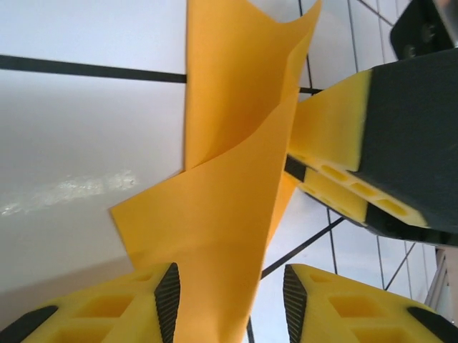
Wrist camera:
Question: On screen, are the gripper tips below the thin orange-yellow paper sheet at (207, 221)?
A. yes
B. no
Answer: A

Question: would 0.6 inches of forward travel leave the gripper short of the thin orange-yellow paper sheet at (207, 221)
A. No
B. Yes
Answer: B

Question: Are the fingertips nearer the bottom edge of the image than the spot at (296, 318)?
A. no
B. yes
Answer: A

